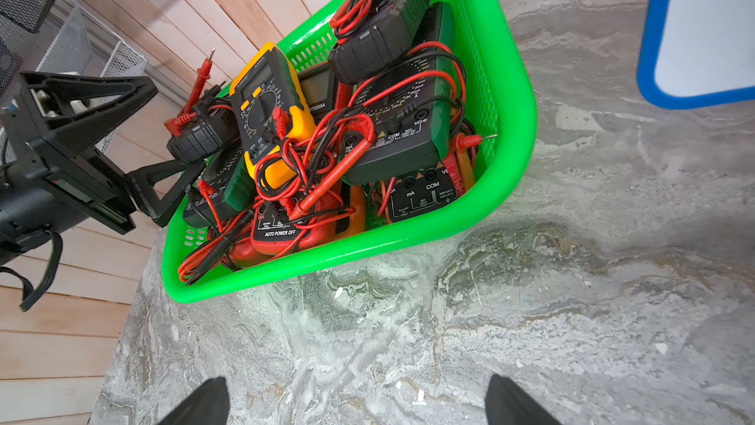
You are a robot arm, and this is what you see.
whats the distance gripper tips -> the yellow-trimmed grey multimeter
I need it in centimeters.
25.8cm
gap between jaw tips and the basket at [502, 112], in centimeters?
16.2cm
